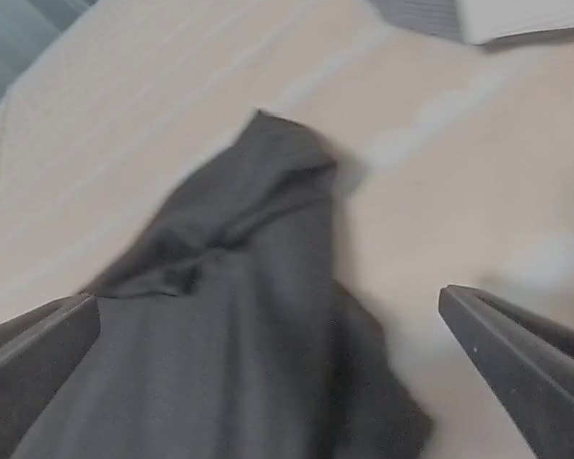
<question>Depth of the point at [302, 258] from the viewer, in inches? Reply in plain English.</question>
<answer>Measured from the camera, the point at [302, 258] is 5.9 inches away.</answer>
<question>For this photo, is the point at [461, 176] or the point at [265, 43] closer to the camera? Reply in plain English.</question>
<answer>Comparing the point at [461, 176] with the point at [265, 43], the nearer to the camera is the point at [461, 176].</answer>
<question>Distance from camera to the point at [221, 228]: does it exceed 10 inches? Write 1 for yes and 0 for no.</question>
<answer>0</answer>
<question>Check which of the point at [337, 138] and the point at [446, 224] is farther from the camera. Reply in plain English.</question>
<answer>Between the point at [337, 138] and the point at [446, 224], the object deeper in the scene is the point at [337, 138].</answer>
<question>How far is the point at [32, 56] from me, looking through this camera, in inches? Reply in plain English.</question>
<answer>The point at [32, 56] is at a depth of 49.9 inches.</answer>
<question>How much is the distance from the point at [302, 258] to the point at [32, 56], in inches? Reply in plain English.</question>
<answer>The Euclidean distance from the point at [302, 258] to the point at [32, 56] measures 67.5 inches.</answer>
